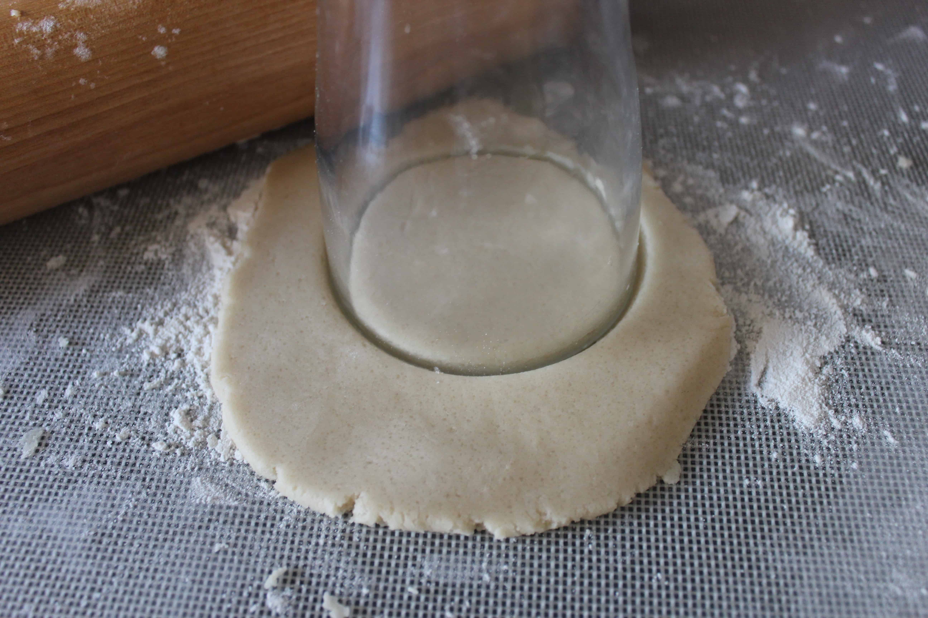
The picture puts the glass bottom at a depth of 31.7 cm.
The camera is separated from the surface at x=86, y=114 by 32.0 cm.
The distance from the camera to the rolled out dough near x=457, y=420 is 29.3 cm.
From the viewpoint of this photo, the surface at x=849, y=225 is 34.3 cm away.
